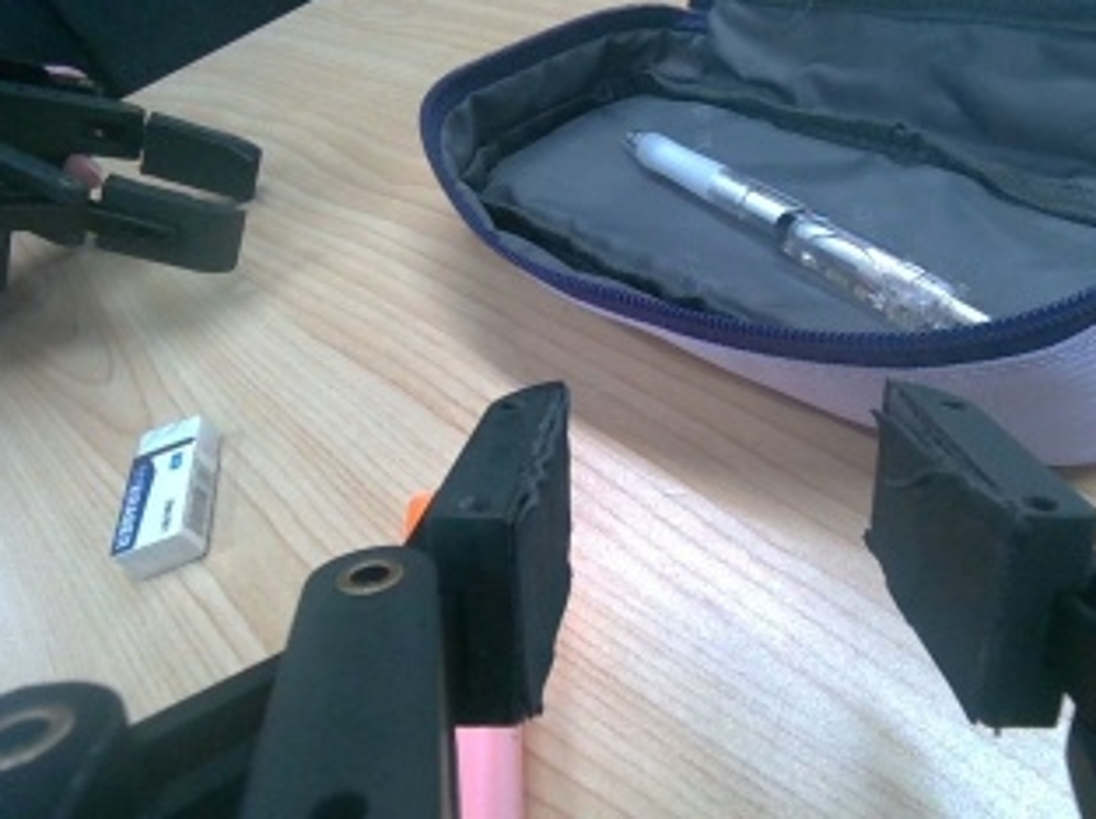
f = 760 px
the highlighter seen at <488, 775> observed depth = 13 cm
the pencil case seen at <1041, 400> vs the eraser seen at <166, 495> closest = the pencil case
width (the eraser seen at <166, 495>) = 2 cm
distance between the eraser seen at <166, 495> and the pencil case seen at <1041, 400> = 20 cm
